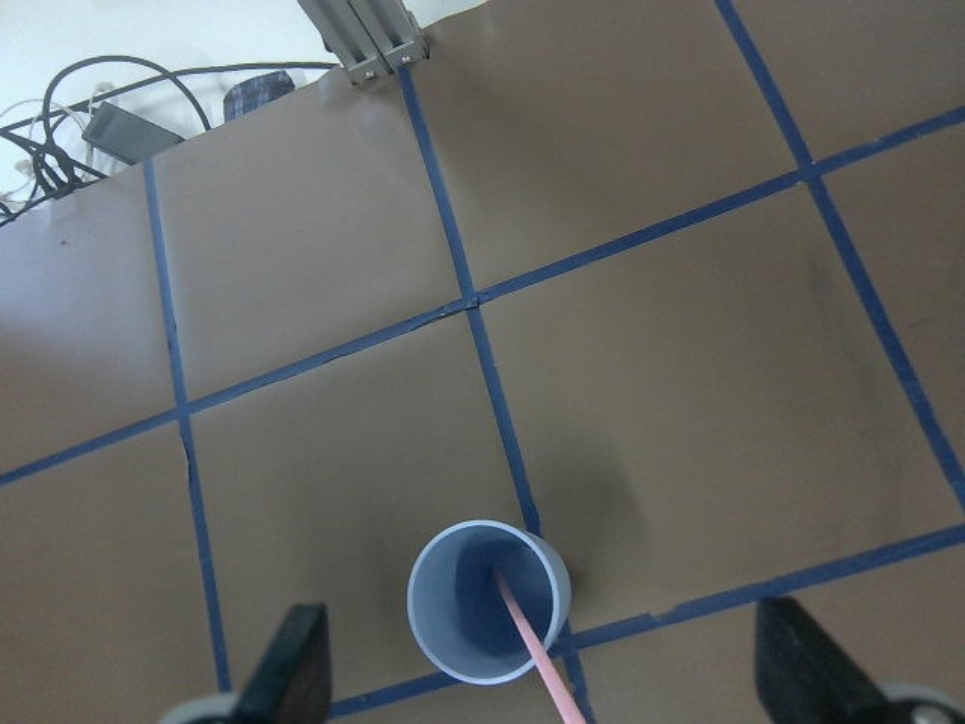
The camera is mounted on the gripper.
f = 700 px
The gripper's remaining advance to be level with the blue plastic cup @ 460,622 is 23 centimetres.
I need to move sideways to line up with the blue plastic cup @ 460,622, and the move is 3 centimetres to the left.
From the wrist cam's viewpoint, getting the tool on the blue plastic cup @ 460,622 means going down.
